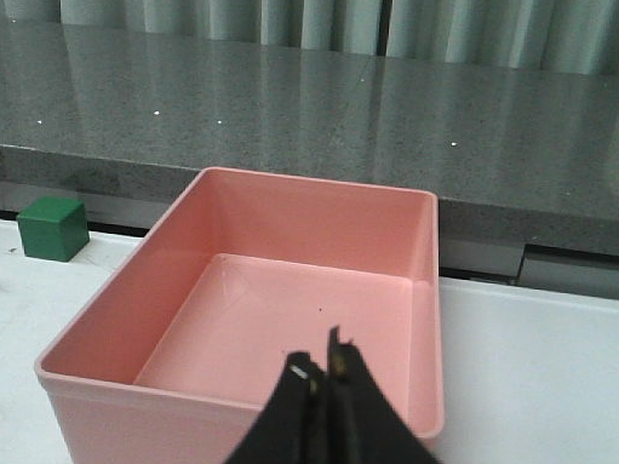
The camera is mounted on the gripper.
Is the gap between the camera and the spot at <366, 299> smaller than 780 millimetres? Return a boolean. True
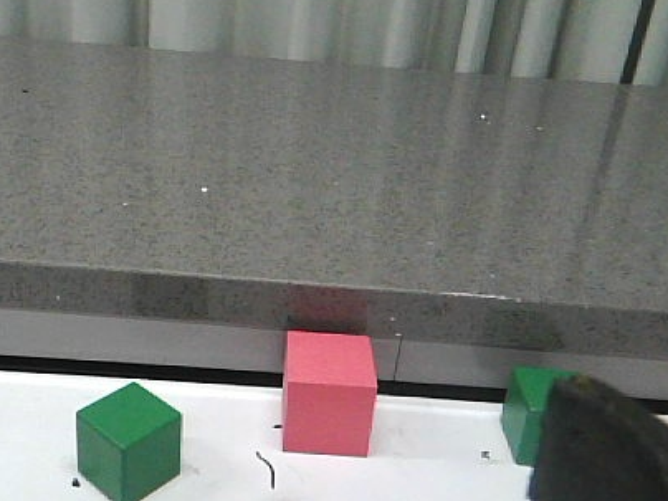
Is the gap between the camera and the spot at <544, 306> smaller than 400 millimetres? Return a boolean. False
